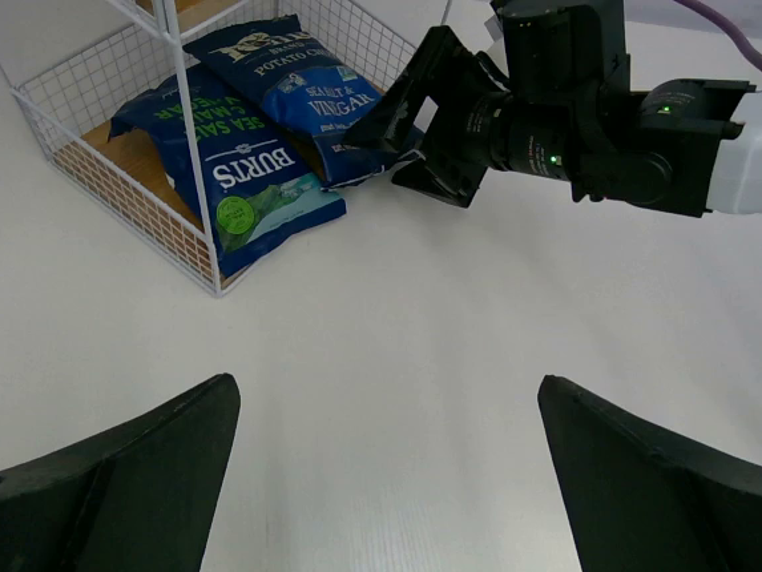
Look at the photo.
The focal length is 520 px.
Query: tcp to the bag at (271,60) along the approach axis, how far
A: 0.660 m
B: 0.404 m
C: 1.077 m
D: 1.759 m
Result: B
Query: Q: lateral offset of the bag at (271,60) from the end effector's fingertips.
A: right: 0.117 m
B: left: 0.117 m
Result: B
